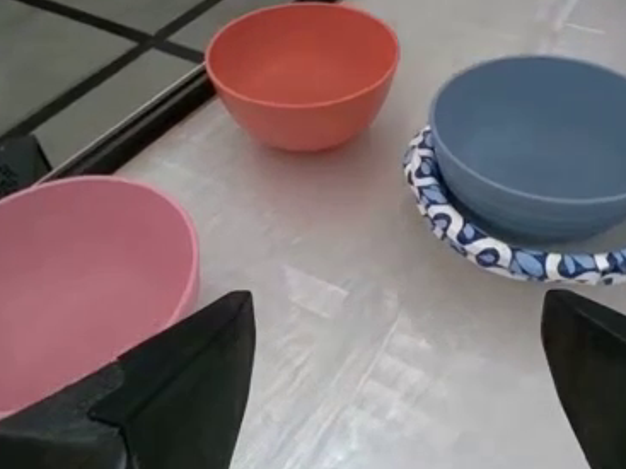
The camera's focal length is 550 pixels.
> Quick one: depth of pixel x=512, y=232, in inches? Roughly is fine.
13 in.
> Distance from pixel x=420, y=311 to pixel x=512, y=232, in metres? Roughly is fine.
0.08 m.
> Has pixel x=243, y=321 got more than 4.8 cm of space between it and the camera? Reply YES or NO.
YES.
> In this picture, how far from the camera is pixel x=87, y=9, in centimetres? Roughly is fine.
262 cm.
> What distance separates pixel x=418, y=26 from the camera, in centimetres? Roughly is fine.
59 cm.
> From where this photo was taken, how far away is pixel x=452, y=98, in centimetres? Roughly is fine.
38 cm.
